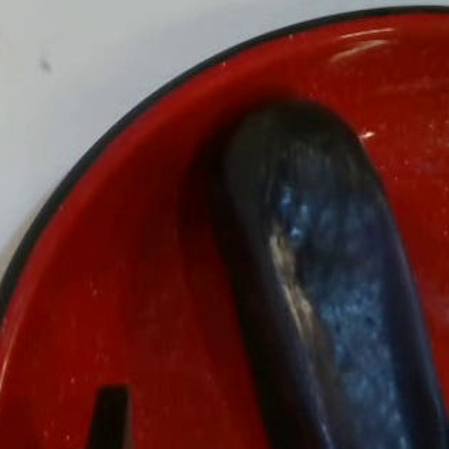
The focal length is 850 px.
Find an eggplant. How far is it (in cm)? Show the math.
Position in the image: (360, 436)
Edge pixels: (247, 351), (420, 307)
Apparent size = √((420 − 247)² + (351 − 307)²) = 179 px
True size ≈ 4.3 cm
Depth = focal length × true size ÷ apparent size = 850 × 4.3 ÷ 179 = 20.4 cm
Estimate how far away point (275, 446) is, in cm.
21.9
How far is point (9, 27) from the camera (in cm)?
25.9
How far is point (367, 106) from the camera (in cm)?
24.2
